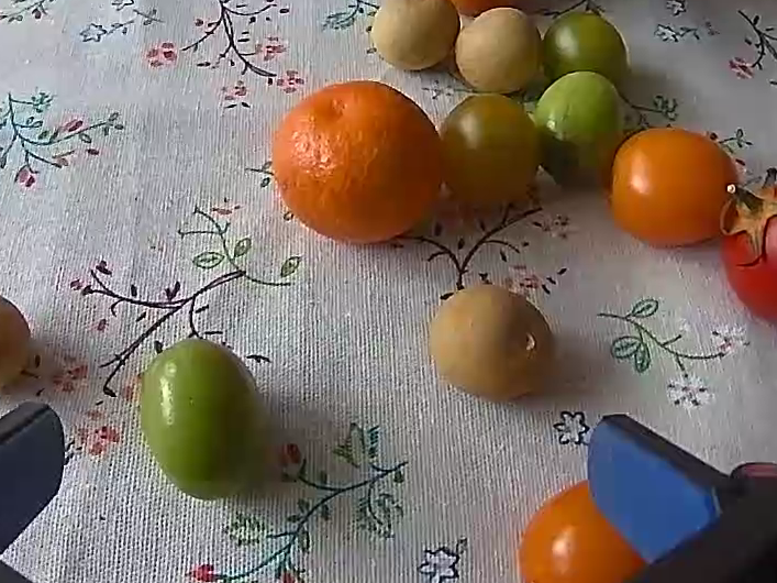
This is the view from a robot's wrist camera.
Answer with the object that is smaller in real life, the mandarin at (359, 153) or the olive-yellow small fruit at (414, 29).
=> The olive-yellow small fruit.
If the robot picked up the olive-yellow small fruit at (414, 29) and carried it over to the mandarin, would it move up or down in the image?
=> Down.
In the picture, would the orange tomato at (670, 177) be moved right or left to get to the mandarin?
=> Left.
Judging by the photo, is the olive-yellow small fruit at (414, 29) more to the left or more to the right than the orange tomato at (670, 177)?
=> Left.
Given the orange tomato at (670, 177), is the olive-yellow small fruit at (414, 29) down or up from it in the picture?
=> Up.
